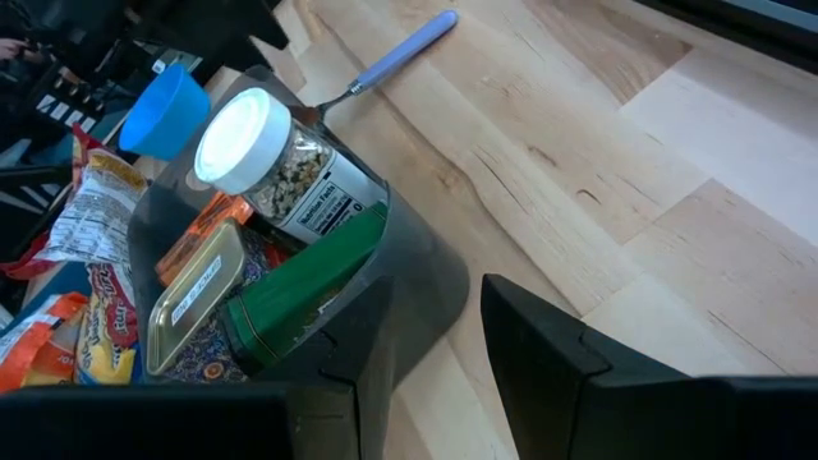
* **TCP lateral offset to the white-lidded jar at (x=261, y=152) (centimetres; count right as positive):** -7
* **hand lateral shift for the green canister at (x=300, y=284) (centimetres; use signs: + is right):** -5
* **gripper lateral delta to the flat tin at (x=193, y=297) (centimetres; positive means right):** -11
* **fingers-to-white-lidded jar at (x=261, y=152) vertical offset, gripper frame (centimetres; use signs: + is down):** -3
* **distance from camera to the white-lidded jar at (x=261, y=152) (centimetres):** 16
* **the flat tin at (x=193, y=297) approach depth from the fingertips (centimetres):** 7
